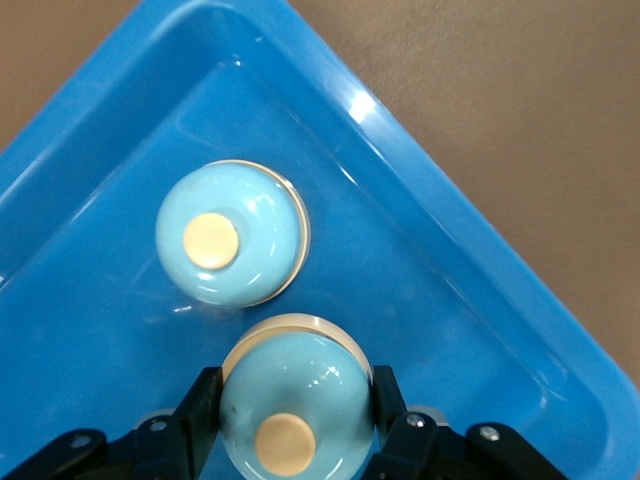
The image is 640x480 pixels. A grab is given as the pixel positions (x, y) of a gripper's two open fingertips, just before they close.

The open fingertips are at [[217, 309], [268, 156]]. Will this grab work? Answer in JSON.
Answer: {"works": true}

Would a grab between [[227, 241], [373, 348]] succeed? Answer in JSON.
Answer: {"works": false, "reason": "finger_hits_object"}

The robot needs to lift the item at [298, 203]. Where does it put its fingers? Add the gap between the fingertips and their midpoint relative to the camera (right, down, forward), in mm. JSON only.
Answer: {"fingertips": [[209, 135], [269, 321]], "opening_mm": 84, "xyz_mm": [-36, -5, 167]}

